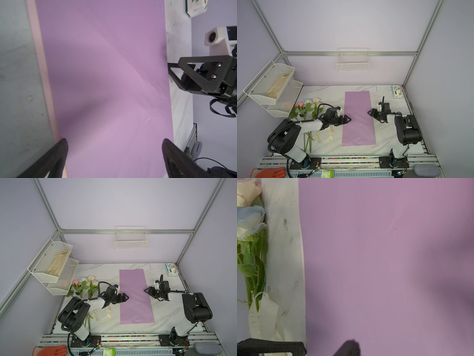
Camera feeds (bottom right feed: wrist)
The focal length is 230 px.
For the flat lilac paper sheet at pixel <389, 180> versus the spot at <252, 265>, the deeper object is the spot at <252, 265>.
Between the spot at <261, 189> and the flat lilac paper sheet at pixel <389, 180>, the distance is 17.8in.
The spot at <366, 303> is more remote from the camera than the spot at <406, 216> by 2.0in.
